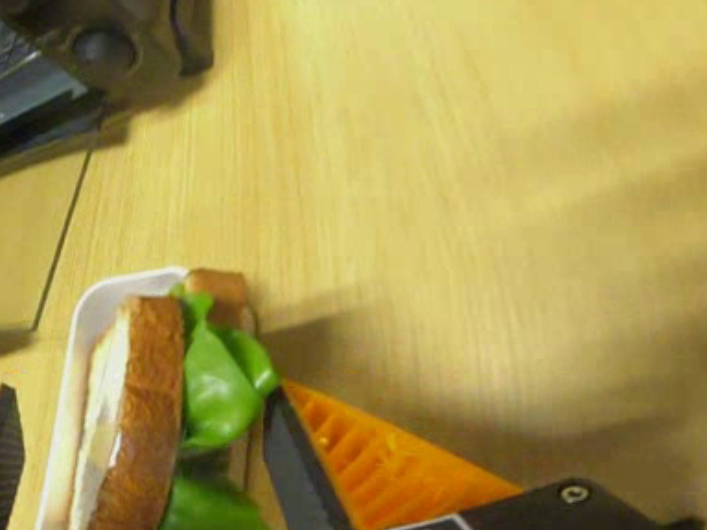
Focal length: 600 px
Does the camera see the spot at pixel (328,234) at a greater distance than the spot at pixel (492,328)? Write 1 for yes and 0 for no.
1
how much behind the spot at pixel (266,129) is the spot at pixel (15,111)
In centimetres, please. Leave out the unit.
4.7
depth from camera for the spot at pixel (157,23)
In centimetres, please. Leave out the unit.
28.7
